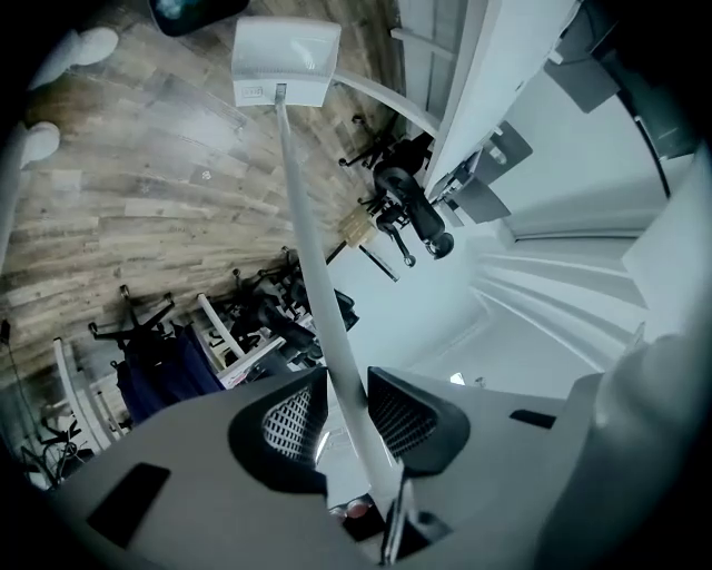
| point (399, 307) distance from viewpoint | 10.1 ft. |
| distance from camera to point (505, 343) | 6.8 ft. |
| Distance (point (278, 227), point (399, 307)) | 8.1 ft. |
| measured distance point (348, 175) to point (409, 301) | 7.6 ft. |
